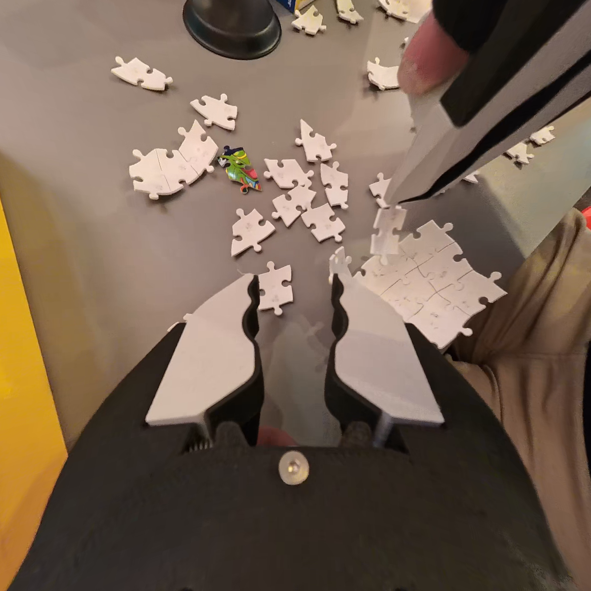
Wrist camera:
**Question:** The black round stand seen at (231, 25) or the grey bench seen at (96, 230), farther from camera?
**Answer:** It would be the black round stand.

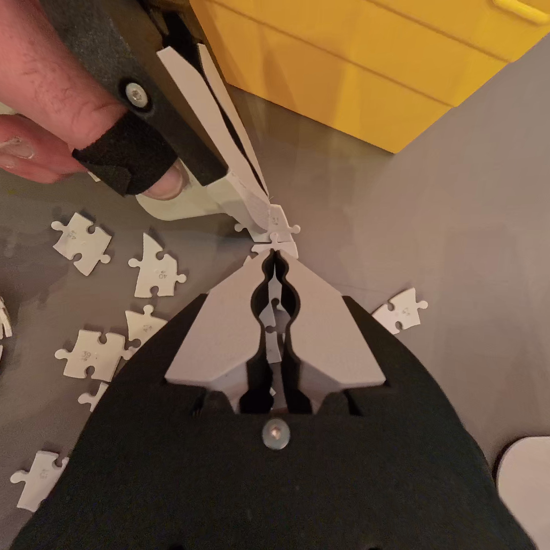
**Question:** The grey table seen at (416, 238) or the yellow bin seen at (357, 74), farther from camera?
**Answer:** It would be the grey table.

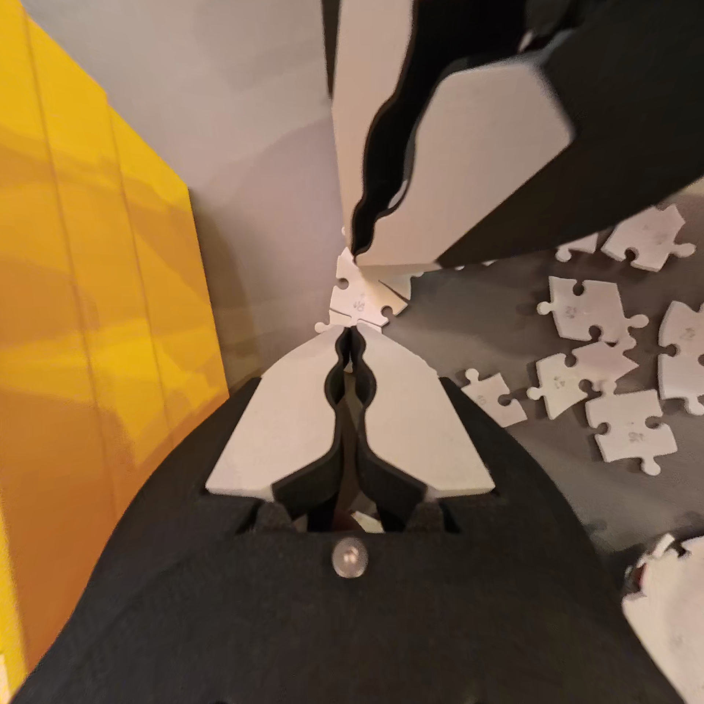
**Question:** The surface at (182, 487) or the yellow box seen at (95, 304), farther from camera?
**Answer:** It would be the yellow box seen at (95, 304).

